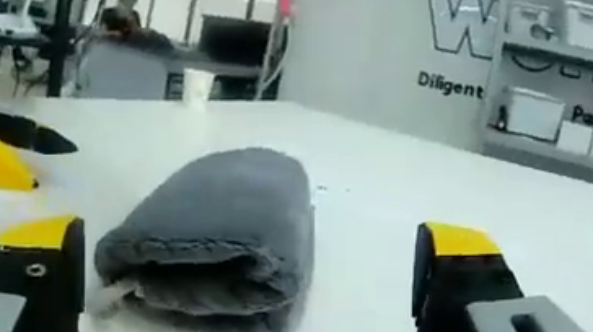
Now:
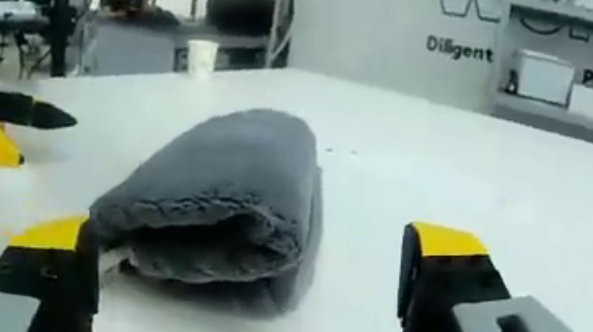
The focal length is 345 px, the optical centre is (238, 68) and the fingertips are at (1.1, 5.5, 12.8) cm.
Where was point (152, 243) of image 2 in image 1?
[158, 277]
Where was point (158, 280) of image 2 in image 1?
[163, 311]
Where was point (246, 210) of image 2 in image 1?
[249, 252]
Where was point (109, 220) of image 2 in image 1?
[117, 253]
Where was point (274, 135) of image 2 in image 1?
[272, 177]
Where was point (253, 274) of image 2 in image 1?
[252, 308]
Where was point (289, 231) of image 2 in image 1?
[289, 272]
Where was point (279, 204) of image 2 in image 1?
[279, 246]
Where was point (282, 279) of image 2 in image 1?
[278, 313]
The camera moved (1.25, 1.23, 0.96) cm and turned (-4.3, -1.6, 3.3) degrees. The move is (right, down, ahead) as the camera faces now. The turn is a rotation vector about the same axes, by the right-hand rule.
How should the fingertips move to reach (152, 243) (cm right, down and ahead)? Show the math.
In image 1: (158, 277)
Lens distortion: large, but it mostly cancels out here
Without the rotation = (158, 277) rotated by (4.3, 1.6, -3.3) degrees = (182, 246)
Disparity in x = 182 - 152 = 30 px
Pixels from centre = 182 - 238 = -56 px
Depth = (focal length × move right - pixels from centre × move ahead) / disparity = (345 × 1.25 - (-56) × 0.96) / 30 = (431.25 - (-53.76)) / 30 = 485.01 / 30 = 16.2 cm
Right of the camera ≈ -4.6 cm
Down from the camera ≈ 9.3 cm
Offset = (right, down, depth) - fingertips = (-4.6, 9.3, 16.2) - (1.1, 5.5, 12.8) = (-5.7, 3.8, 3.4) cm
Between the fingers? no
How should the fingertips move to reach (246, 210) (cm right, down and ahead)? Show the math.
In image 1: (249, 252)
Lens distortion: too large to triangulate
Depth ≈ 13.5 cm
Right of the camera ≈ 0.3 cm
Down from the camera ≈ 5.9 cm
Offset = (right, down, depth) - fingertips = (0.3, 5.9, 13.5) - (1.1, 5.5, 12.8) = (-0.8, 0.4, 0.7) cm
Between the fingers? maybe
